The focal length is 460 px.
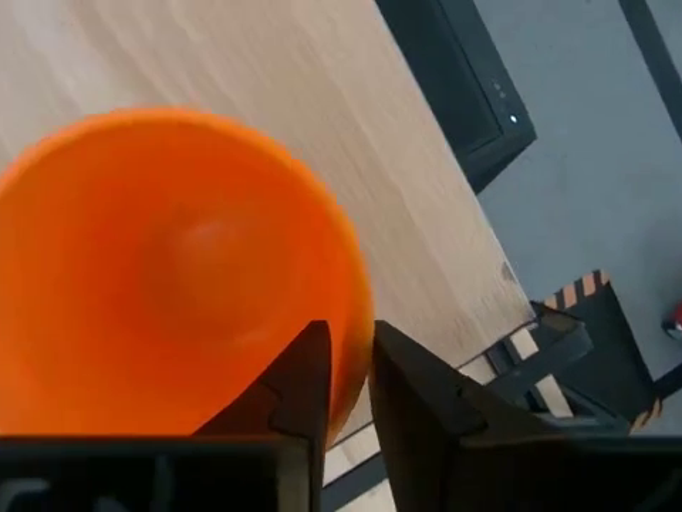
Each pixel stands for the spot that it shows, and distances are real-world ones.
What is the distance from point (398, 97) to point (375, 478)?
175 mm

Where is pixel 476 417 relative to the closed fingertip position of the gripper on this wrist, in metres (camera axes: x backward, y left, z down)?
(0.045, -0.015, 0.003)

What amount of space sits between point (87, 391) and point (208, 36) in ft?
0.463

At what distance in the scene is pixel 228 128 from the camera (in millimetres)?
86

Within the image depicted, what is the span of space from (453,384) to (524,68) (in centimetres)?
126.8

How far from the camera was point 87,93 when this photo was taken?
0.564ft

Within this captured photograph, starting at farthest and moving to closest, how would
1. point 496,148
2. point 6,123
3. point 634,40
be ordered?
point 634,40 → point 496,148 → point 6,123

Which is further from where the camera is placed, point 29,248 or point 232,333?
point 232,333

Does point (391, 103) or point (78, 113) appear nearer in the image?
point (78, 113)

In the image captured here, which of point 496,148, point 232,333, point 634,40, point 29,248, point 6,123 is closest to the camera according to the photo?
point 29,248

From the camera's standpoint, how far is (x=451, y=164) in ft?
0.675

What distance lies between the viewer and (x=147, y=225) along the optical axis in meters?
0.123

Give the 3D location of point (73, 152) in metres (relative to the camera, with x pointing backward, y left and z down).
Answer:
(-0.085, 0.051, -0.020)

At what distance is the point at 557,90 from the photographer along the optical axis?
3.898 feet

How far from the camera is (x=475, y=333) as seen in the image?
21.6 cm

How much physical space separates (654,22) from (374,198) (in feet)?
4.627

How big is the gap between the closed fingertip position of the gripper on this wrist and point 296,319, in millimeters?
32

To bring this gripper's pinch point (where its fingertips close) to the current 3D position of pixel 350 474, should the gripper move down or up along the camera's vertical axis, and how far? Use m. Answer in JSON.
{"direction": "down", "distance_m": 0.084}

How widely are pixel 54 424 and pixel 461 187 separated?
0.175 meters

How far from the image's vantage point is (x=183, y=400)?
0.121 m

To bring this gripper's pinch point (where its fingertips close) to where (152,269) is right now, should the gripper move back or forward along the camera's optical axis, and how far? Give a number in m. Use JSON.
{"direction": "forward", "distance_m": 0.022}

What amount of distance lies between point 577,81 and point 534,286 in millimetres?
526

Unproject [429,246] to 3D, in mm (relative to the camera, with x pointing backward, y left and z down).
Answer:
(-208, -39, -4)

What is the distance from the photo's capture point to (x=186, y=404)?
4.75 inches

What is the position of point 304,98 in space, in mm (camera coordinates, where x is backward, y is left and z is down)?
(-190, 15, -65)

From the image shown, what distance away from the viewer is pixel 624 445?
0.037m

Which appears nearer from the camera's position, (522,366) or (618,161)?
(522,366)
